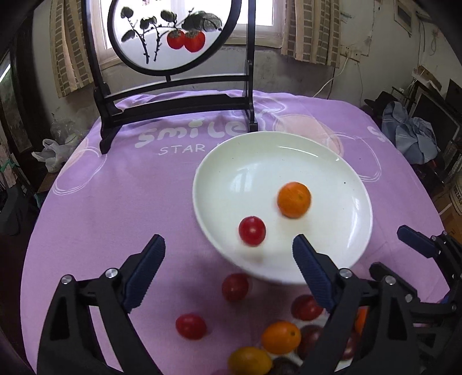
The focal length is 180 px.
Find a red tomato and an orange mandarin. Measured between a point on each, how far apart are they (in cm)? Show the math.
Red tomato: at (252, 231), depth: about 18.2 cm
Orange mandarin: at (294, 200), depth: about 20.0 cm
Difference in the image plane: about 6.1 cm
Depth difference = 20.0 - 18.2 = 1.8 cm
Total distance = sqrt(difference in the image plane^2 + depth difference^2) = sqrt(6.1^2 + 1.8^2) = 6.4 cm
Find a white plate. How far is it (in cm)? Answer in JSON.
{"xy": [341, 173], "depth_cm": 25.7}
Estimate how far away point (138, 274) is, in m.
0.073
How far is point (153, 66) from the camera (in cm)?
28.3
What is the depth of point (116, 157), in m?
0.307
